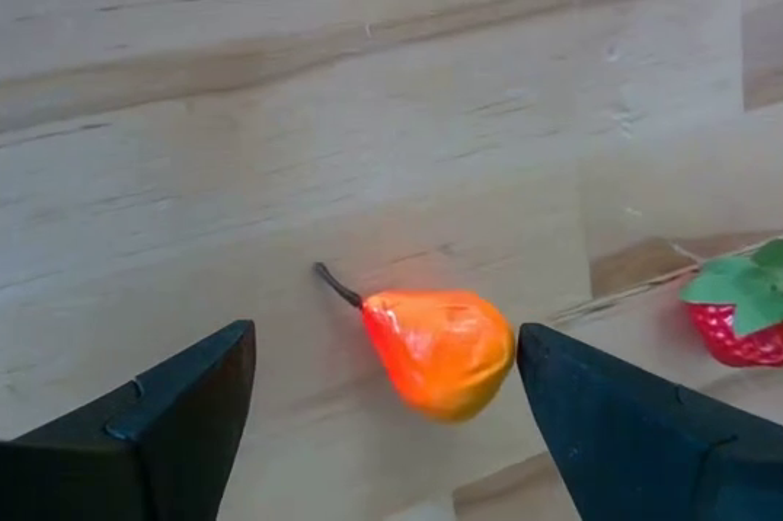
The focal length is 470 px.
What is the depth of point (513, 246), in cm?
13.5
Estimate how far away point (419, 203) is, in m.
0.125
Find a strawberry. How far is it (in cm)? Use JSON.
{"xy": [744, 294], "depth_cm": 13.3}
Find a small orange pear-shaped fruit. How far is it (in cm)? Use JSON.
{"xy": [441, 333], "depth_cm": 10.3}
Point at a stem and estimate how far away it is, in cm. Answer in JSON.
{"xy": [347, 294], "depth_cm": 12.1}
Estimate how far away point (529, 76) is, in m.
0.127
